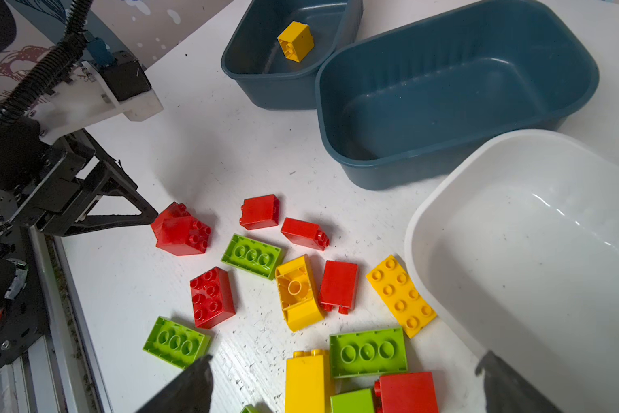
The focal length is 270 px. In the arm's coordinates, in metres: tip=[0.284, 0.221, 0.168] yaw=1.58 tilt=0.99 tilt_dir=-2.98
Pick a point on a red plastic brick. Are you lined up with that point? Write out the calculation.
Red plastic brick: at (405, 391)
Where the gripper would land if lowered straight down: (384, 371)
Offset right in the image ≈ 0.014 m
Offset up in the image ≈ -0.012 m
Image right, in the arm's axes = (cos(yaw), sin(yaw)) = (cos(1.58), sin(1.58)) = (-0.009, 1.000)
Image up, in the arm's axes = (-sin(yaw), cos(yaw)) = (-1.000, -0.009)
Move = offset right × image right + offset up × image up = 0.014 × (-0.009, 1.000) + (-0.012) × (-1.000, -0.009) = (0.012, 0.014) m
Target = tip + move = (0.284, 0.221) + (0.012, 0.014) = (0.296, 0.235) m
Length of the move = √(0.012² + 0.014²) = 0.018 m
Lined up (within 0.02 m)? 0.018 < 0.02, so yes
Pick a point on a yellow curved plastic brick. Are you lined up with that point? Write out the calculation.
Yellow curved plastic brick: at (297, 290)
Where the gripper would land if lowered straight down: (384, 371)
Offset right in the image ≈ -0.080 m
Offset up in the image ≈ 0.065 m
Image right, in the arm's axes = (cos(yaw), sin(yaw)) = (cos(1.58), sin(1.58)) = (-0.009, 1.000)
Image up, in the arm's axes = (-sin(yaw), cos(yaw)) = (-1.000, -0.009)
Move = offset right × image right + offset up × image up = -0.080 × (-0.009, 1.000) + 0.065 × (-1.000, -0.009) = (-0.064, -0.081) m
Target = tip + move = (0.284, 0.221) + (-0.064, -0.081) = (0.220, 0.140) m
Length of the move = √((-0.064)² + (-0.081)²) = 0.103 m
Lined up (within 0.02 m)? 0.103 ≥ 0.02, so no
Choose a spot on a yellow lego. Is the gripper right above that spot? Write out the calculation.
Yellow lego: at (388, 278)
Where the gripper would land if lowered straight down: (384, 371)
Offset right in the image ≈ 0.007 m
Offset up in the image ≈ 0.071 m
Image right, in the arm's axes = (cos(yaw), sin(yaw)) = (cos(1.58), sin(1.58)) = (-0.009, 1.000)
Image up, in the arm's axes = (-sin(yaw), cos(yaw)) = (-1.000, -0.009)
Move = offset right × image right + offset up × image up = 0.007 × (-0.009, 1.000) + 0.071 × (-1.000, -0.009) = (-0.071, 0.006) m
Target = tip + move = (0.284, 0.221) + (-0.071, 0.006) = (0.213, 0.227) m
Length of the move = √((-0.071)² + 0.006²) = 0.071 m
Lined up (within 0.02 m)? 0.071 ≥ 0.02, so no
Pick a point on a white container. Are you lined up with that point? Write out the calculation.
White container: at (572, 270)
Where the gripper would land if lowered straight down: (384, 371)
Offset right in the image ≈ 0.159 m
Offset up in the image ≈ 0.069 m
Image right, in the arm's axes = (cos(yaw), sin(yaw)) = (cos(1.58), sin(1.58)) = (-0.009, 1.000)
Image up, in the arm's axes = (-sin(yaw), cos(yaw)) = (-1.000, -0.009)
Move = offset right × image right + offset up × image up = 0.159 × (-0.009, 1.000) + 0.069 × (-1.000, -0.009) = (-0.070, 0.158) m
Target = tip + move = (0.284, 0.221) + (-0.070, 0.158) = (0.214, 0.379) m
Length of the move = √((-0.070)² + 0.158²) = 0.173 m
Lined up (within 0.02 m)? 0.173 ≥ 0.02, so no
